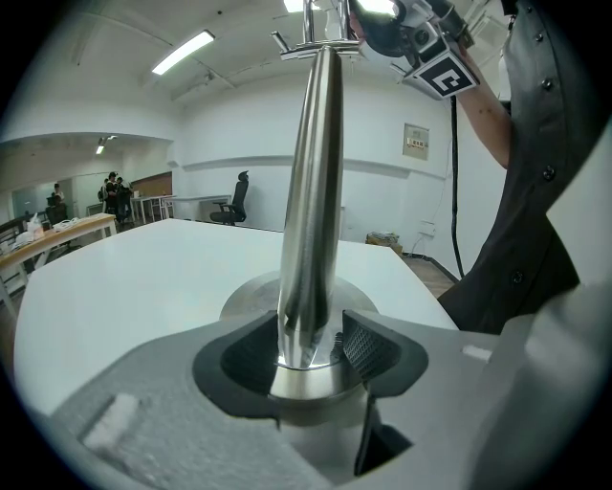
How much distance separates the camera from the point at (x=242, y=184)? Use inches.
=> It's roughly 90 in from the lens.
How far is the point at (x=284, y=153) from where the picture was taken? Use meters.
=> It's about 2.19 m away.
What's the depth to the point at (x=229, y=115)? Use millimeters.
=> Somewhere near 2079 mm.
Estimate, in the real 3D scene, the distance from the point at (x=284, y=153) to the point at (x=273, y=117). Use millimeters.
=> About 723 mm, straight-line.
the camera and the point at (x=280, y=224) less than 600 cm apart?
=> yes
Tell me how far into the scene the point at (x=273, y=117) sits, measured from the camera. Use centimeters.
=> I'd estimate 200 cm.
